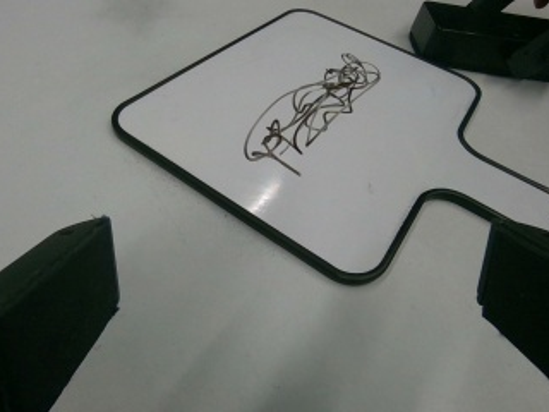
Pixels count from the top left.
What is the distance between the camera and point (4, 191), in m? Just the number.

0.164

Estimate the camera's range to point (208, 59). (in m) Just the number.

0.244

How far does point (143, 289) lie from the point of view of this shot, in m? Just the number.

0.145

Say which is nearer to the lens: point (235, 278) or point (102, 172).

point (235, 278)

Distance of point (297, 282) from the lens, in m? Just the number.

0.156

the depth at point (333, 278), in m? Just the number.

0.158

Could you tell me how far apart point (297, 282) and point (208, 59) really are, in m? Just the number.

0.165

